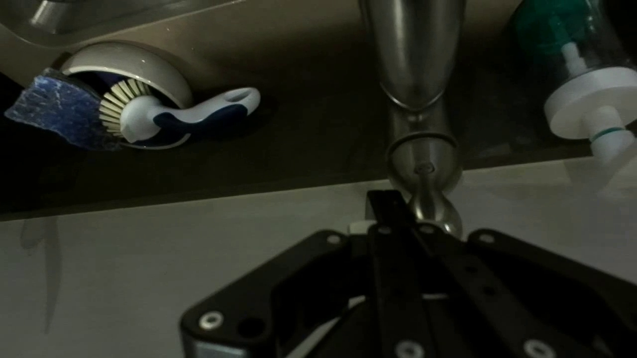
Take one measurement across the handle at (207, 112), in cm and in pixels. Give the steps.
True span ≈ 10.7 cm
Endpoints: (156, 124), (260, 101)
Span in pixels = √((260 − 156)² + (124 − 101)²) = 107 px
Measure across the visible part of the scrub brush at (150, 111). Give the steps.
True span ≈ 13.7 cm
Endpoints: (99, 108), (242, 119)
Span in pixels = √((242 − 99)² + (119 − 108)²) = 143 px
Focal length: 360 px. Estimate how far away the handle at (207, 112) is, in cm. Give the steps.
Distance from the camera = focal length × true span / span in pixels = 360 × 10.7 / 107 = 36.0 cm
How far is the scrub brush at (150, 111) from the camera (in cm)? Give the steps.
Distance from the camera = focal length × true span / span in pixels = 360 × 13.7 / 143 = 34.5 cm
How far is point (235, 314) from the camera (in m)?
0.088
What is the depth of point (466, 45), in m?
0.345
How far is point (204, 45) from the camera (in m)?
0.353
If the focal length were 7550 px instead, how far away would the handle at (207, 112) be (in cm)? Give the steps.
Distance from the camera = focal length × true span / span in pixels = 7550 × 10.7 / 107 = 755.0 cm
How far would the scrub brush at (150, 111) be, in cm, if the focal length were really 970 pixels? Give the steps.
Distance from the camera = focal length × true span / span in pixels = 970 × 13.7 / 143 = 92.9 cm
